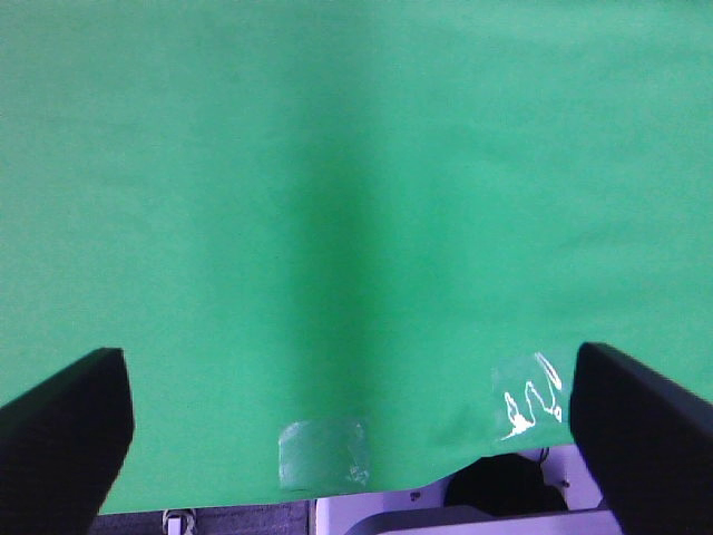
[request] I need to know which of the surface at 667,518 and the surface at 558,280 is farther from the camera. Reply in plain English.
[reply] Farther: the surface at 558,280
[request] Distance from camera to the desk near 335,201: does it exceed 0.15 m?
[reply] Yes
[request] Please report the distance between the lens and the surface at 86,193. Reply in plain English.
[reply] The surface at 86,193 sits about 0.35 m away.
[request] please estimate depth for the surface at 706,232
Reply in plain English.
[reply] It's about 0.40 m away.
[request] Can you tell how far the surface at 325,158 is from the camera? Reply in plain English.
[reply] I'd say 0.37 m.
